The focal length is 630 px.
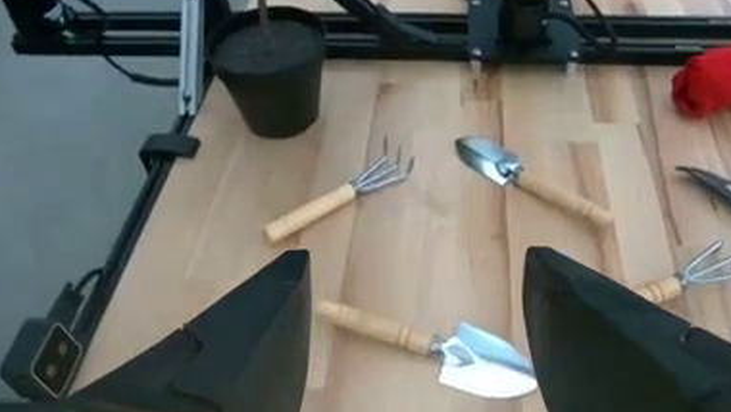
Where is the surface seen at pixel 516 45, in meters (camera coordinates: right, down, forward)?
(0.172, -0.184, 0.702)

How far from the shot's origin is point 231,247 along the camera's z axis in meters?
0.565

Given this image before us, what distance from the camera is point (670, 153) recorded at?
606 mm

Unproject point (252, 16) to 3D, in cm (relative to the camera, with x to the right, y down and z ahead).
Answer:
(-11.8, -19.8, 63.9)

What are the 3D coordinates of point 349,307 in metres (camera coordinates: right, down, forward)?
(-0.013, 0.078, 0.493)

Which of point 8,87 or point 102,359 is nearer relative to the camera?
point 102,359

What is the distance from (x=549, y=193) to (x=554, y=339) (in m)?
0.496

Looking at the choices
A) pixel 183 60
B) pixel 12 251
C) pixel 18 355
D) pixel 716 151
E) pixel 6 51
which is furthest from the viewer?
pixel 6 51

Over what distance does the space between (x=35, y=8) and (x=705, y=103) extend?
772 mm

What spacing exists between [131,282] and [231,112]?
9.04 inches

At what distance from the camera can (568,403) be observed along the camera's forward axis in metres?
0.090

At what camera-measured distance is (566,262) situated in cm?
10.0

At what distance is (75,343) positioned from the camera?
1.591ft

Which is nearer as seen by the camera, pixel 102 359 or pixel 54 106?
pixel 102 359

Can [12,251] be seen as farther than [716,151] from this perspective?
Yes

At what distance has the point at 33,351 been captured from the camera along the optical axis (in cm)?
44.6

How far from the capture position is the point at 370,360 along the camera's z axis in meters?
0.482

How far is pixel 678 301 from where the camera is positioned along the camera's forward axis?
0.500m

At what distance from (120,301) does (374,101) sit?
1.087 ft

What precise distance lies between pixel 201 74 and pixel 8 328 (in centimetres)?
113.6

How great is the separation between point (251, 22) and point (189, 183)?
0.591 ft

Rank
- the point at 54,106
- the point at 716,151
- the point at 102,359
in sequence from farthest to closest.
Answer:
the point at 54,106, the point at 716,151, the point at 102,359

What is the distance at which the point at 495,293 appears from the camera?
515mm
